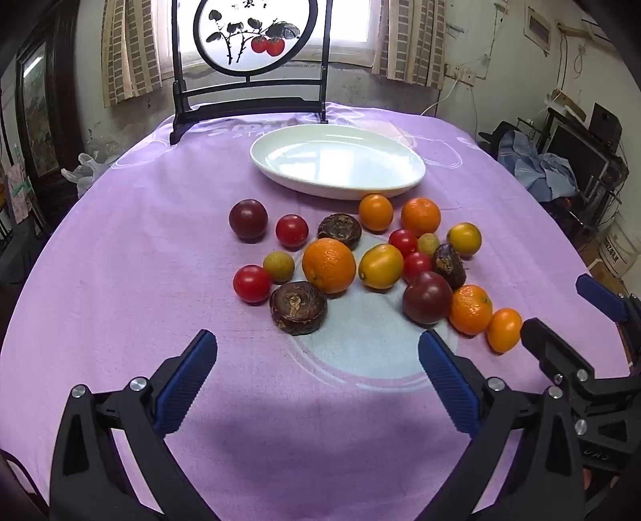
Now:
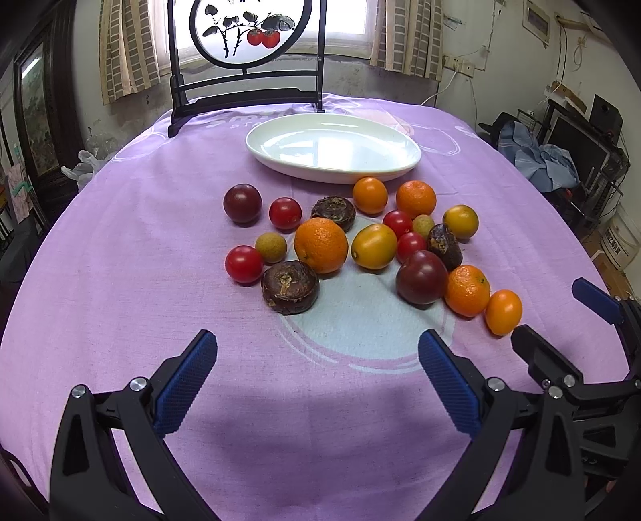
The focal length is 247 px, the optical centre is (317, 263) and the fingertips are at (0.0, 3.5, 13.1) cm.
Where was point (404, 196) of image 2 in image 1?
[410, 214]
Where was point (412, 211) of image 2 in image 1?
[417, 229]
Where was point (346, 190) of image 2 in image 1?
[352, 206]
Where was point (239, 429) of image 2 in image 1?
[252, 447]
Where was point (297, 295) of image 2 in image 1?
[306, 317]
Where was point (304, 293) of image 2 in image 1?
[313, 315]
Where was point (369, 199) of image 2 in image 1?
[375, 217]
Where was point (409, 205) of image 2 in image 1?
[415, 223]
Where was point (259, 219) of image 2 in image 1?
[266, 235]
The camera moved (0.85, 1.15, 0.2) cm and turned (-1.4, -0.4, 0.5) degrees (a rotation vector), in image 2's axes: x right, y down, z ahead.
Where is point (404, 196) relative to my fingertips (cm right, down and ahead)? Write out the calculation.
Match in image 1: (410, 214)
Lens distortion: too large to triangulate
Depth by eye ~ 24.4 cm
Right of the camera ~ 9.3 cm
Down from the camera ~ -7.2 cm
From the fingertips = (right, down, depth) - fingertips = (9.3, -7.2, 24.4) - (0.0, 3.5, 13.1) = (9.3, -10.7, 11.3) cm
Would the fingertips close on that exact spot? no
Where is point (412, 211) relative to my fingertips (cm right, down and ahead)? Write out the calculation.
Match in image 1: (417, 229)
Lens distortion: too large to triangulate
Depth by eye ~ 24.5 cm
Right of the camera ~ 10.1 cm
Down from the camera ~ -5.5 cm
From the fingertips = (right, down, depth) - fingertips = (10.1, -5.5, 24.5) - (0.0, 3.5, 13.1) = (10.1, -9.0, 11.4) cm
Would the fingertips close on that exact spot? no
